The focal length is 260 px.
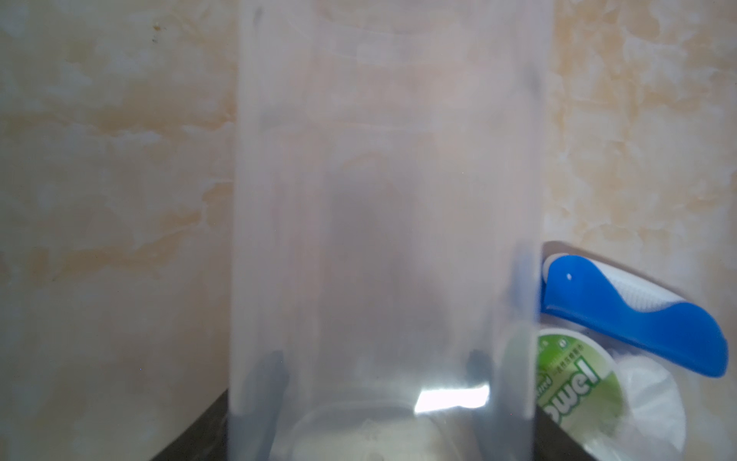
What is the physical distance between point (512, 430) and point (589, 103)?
15.0 cm

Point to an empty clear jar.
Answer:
[379, 200]

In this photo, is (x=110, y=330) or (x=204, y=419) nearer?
(x=204, y=419)

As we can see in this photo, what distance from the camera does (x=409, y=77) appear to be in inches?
4.68

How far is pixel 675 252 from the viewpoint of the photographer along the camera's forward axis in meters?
0.134

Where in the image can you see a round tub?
(574, 383)

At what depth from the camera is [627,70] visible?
0.468ft

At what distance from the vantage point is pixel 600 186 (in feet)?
0.429

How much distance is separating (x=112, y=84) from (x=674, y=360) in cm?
26.1

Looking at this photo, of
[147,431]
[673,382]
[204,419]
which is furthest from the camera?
[673,382]

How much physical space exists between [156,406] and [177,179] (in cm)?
7.5

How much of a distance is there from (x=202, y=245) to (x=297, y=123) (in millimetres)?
59

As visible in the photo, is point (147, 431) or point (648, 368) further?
point (648, 368)

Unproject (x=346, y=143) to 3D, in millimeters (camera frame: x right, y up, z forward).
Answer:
(-11, 31, 111)

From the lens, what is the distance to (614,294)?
0.117 m

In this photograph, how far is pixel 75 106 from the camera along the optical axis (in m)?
0.095

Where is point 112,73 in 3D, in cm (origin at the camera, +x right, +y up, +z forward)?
(-9.9, 5.2, 9.8)

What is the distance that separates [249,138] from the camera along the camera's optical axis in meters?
0.104

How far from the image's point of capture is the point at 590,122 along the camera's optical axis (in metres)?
0.134
